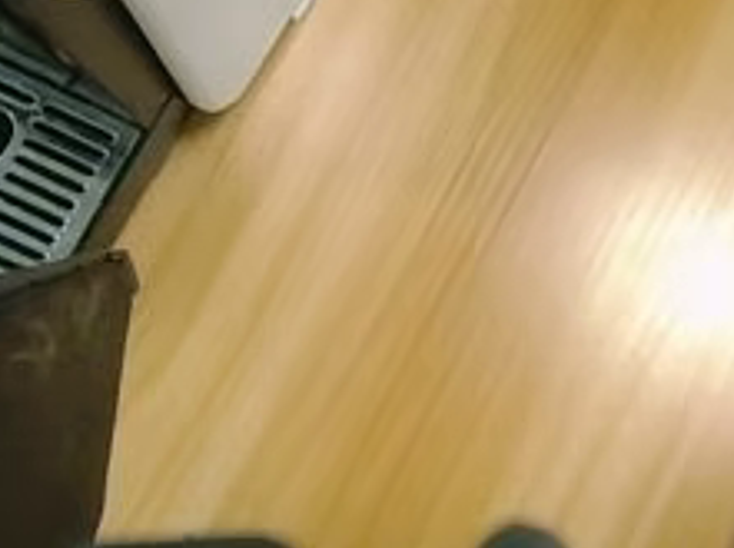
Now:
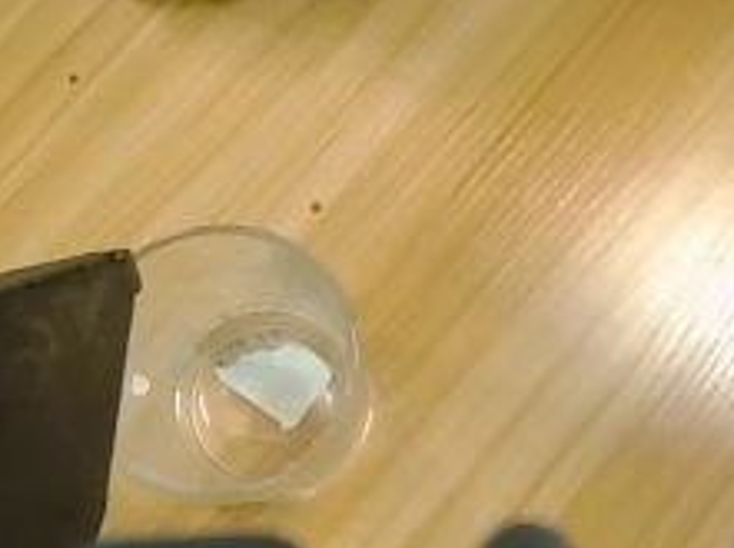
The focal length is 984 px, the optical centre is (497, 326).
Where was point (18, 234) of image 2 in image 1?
out of view
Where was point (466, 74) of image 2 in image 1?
[331, 346]
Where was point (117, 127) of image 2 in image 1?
out of view
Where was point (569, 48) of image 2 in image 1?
[440, 290]
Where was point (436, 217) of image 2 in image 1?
[330, 521]
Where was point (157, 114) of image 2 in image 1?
out of view
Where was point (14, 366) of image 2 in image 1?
on the gripper
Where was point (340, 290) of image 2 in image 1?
out of view
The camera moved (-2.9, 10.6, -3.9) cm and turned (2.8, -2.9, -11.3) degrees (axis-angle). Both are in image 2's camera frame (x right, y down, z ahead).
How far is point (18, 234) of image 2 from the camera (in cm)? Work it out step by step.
Match in image 1: out of view, so can't triangulate
Estimated depth ≈ 34.1 cm
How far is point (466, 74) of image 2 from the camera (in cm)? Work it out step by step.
Match in image 1: (331, 346)
Lens distortion: small
With the camera's turn undone = (331, 346) rotated by (-2.8, 2.9, 11.3) degrees = (376, 366)
Shift in y = 366 - 74 = 292 px
Pixels from centre = 366 - 326 = 40 px
Depth = (focal length * move down - pixels from centre * move ahead) / shift = (984 * 10.6 - 40 * (-3.9)) / 292 = (10430.4 - (-156)) / 292 = 10586.4 / 292 = 36.3 cm
